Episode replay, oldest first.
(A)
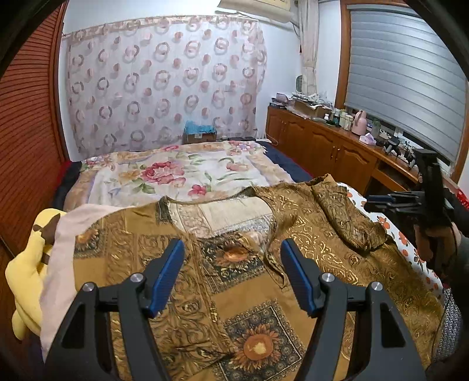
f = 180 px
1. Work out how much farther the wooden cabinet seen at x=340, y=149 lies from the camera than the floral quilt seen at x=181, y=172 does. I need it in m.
0.28
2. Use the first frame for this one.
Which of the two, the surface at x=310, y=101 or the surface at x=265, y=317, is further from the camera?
surface at x=310, y=101
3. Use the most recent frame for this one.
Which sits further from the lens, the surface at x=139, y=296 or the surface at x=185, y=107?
surface at x=185, y=107
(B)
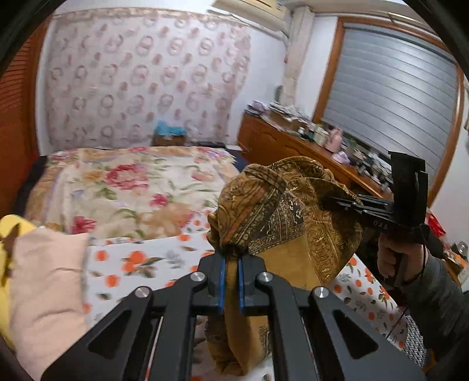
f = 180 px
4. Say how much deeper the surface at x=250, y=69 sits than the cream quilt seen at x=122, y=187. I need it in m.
0.99
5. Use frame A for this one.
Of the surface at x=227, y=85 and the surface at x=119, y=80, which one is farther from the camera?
surface at x=227, y=85
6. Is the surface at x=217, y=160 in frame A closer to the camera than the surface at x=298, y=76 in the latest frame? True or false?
true
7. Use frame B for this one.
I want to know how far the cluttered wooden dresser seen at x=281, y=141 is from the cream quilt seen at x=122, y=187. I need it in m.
1.42
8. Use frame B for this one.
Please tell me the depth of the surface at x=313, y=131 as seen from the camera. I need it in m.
1.64
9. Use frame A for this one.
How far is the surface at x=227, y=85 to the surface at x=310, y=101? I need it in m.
0.91
